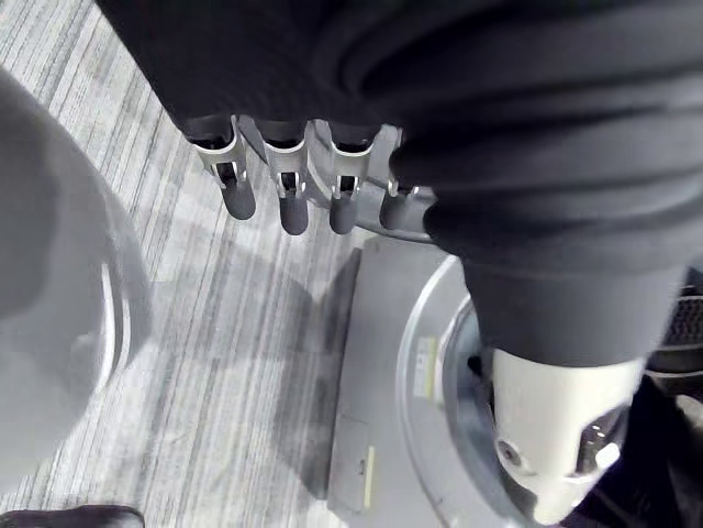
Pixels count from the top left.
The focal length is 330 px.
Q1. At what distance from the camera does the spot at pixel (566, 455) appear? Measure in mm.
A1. 112 mm

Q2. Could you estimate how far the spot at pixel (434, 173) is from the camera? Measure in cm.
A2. 6.2 cm

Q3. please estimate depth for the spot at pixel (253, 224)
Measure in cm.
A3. 64.7 cm

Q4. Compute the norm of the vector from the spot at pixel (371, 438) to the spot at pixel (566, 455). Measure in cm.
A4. 53.9 cm

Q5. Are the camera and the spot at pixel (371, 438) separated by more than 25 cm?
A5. Yep

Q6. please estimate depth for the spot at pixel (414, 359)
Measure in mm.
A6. 553 mm

